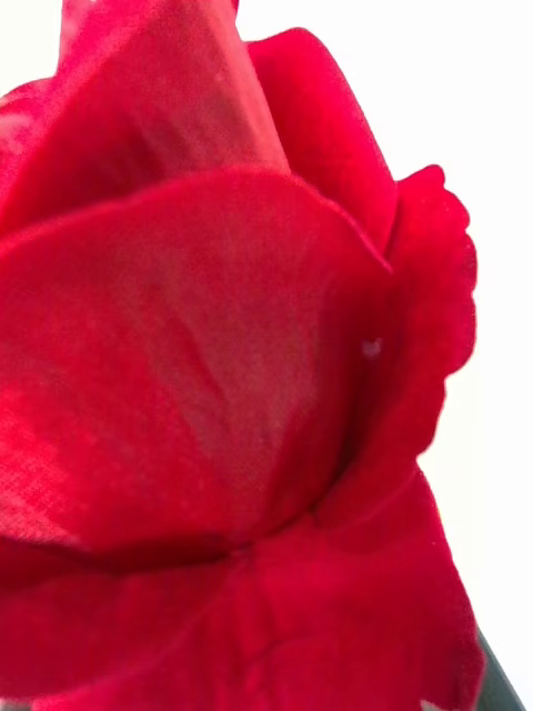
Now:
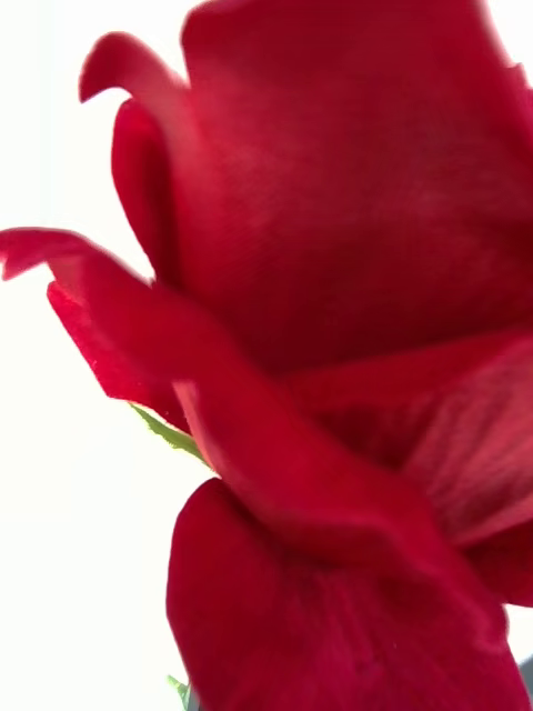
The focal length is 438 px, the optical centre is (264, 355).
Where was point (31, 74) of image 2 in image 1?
out of view
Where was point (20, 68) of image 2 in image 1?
out of view
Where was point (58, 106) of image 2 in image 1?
out of view
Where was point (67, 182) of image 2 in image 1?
out of view
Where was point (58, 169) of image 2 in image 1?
out of view
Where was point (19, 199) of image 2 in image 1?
out of view
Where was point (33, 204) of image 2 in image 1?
out of view
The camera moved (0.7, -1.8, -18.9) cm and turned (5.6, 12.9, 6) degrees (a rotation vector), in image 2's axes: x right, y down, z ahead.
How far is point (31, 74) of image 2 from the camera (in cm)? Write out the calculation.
In image 1: out of view, so can't triangulate
Depth ≈ 22.2 cm
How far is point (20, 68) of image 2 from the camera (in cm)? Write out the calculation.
In image 1: out of view, so can't triangulate
Depth ≈ 22.0 cm
